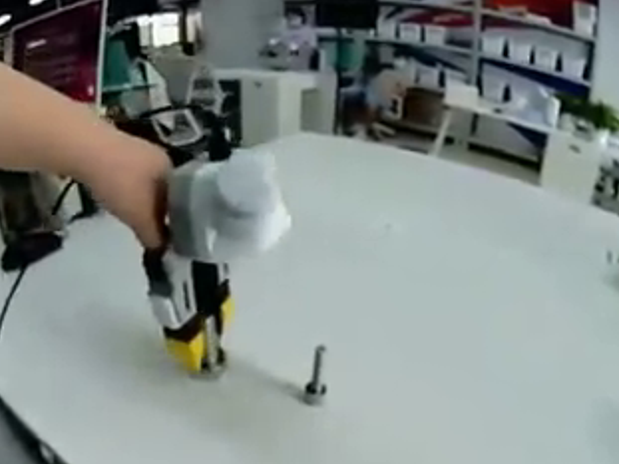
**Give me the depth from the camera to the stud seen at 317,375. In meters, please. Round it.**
0.35

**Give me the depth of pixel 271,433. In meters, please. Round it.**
0.32

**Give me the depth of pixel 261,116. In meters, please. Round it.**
3.79

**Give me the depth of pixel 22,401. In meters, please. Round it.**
0.31

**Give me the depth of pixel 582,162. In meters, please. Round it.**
2.46

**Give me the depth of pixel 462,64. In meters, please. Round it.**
4.97

